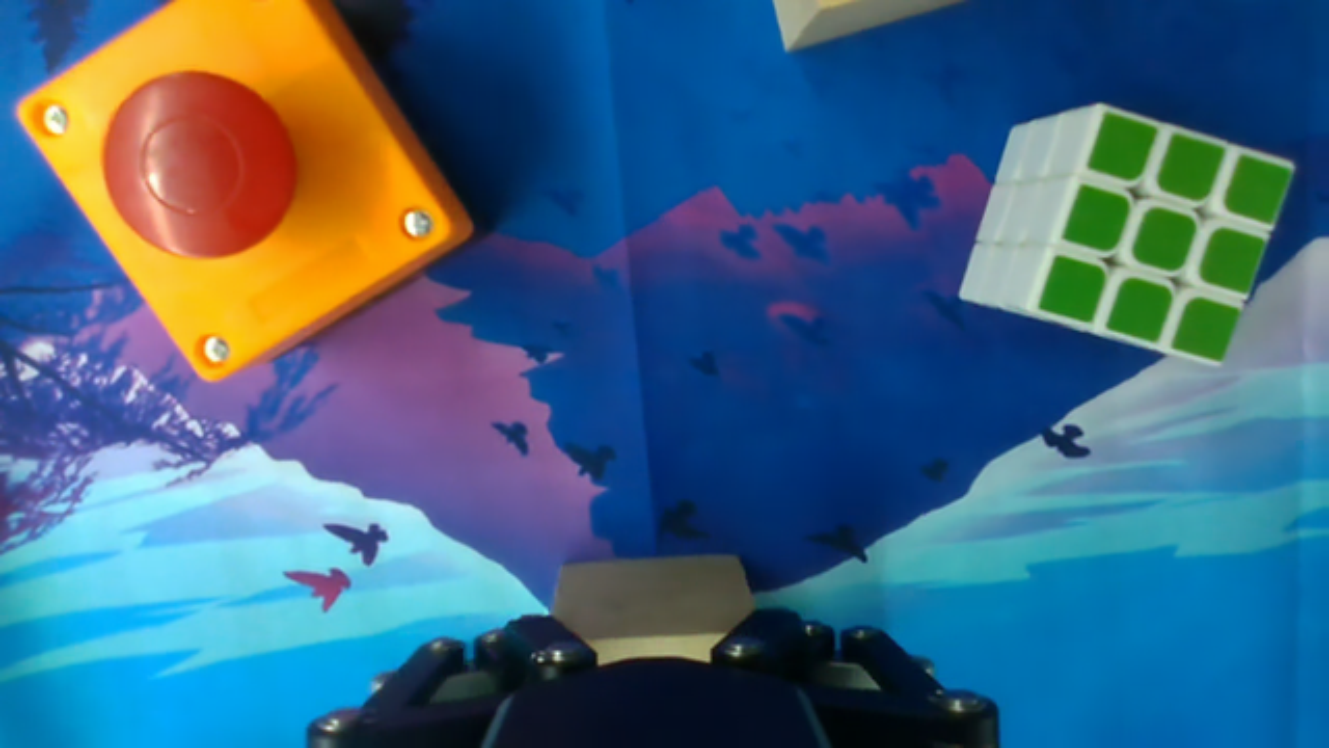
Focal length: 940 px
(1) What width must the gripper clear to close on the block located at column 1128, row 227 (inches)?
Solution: 2.9 in.
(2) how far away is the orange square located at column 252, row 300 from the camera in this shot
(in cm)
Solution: 22.7 cm.
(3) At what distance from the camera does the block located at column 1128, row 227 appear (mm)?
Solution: 240 mm.
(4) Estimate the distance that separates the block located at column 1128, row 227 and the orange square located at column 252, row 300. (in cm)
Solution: 21.9 cm.
